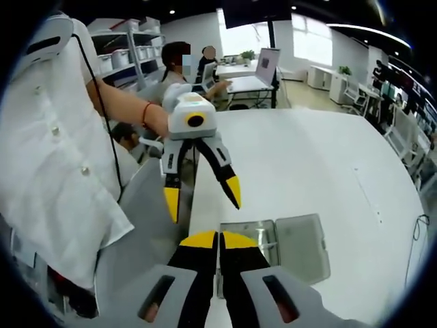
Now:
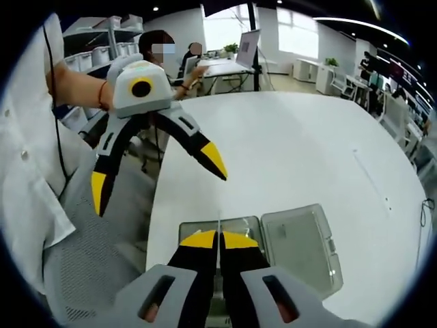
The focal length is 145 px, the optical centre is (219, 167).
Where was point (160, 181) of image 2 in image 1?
[195, 190]
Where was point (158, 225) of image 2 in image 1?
[195, 225]
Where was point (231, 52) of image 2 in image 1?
[247, 59]
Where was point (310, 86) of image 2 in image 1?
[324, 94]
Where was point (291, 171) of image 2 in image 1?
[299, 186]
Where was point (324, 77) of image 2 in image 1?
[338, 86]
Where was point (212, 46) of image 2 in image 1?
[228, 51]
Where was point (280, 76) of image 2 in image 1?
[295, 82]
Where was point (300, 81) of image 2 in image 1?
[314, 89]
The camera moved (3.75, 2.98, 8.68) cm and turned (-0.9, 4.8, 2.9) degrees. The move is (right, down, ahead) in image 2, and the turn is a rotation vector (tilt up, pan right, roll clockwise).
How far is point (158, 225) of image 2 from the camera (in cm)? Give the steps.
Match in image 1: (195, 225)
Lens distortion: too large to triangulate
Depth by eye ≈ 24.0 cm
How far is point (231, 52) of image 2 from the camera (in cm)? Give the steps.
Match in image 1: (247, 59)
Lens distortion: too large to triangulate
Depth by eye ≈ 225.9 cm
